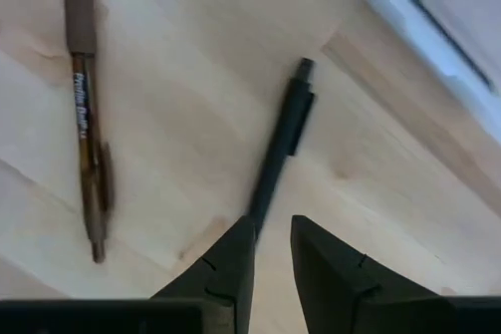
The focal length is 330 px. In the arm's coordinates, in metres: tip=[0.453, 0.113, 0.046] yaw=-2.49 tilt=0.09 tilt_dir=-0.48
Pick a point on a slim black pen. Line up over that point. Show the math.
Slim black pen: pixel (279, 140)
Spot straight below the gripper: (275, 191)
Error right in the picture ≈ 0.001 m
Error up in the picture ≈ 0.024 m
Picture right, in the arm's axes = (cos(yaw), sin(yaw)) = (cos(-2.49), sin(-2.49)) = (-0.795, -0.606)
Picture up, in the arm's axes = (-sin(yaw), cos(yaw)) = (0.606, -0.795)
Move = error right * picture right + error up * picture up = 0.001 * (-0.795, -0.606) + 0.024 * (0.606, -0.795) = (0.014, -0.020) m
Target = tip + move = (0.453, 0.113) + (0.014, -0.020) = (0.467, 0.093) m
Length of the move = sqrt(0.014^2 + (-0.020)^2) = 0.024 m
Lined up before moving (within 0.02 m)? 0.024 >= 0.02, so no
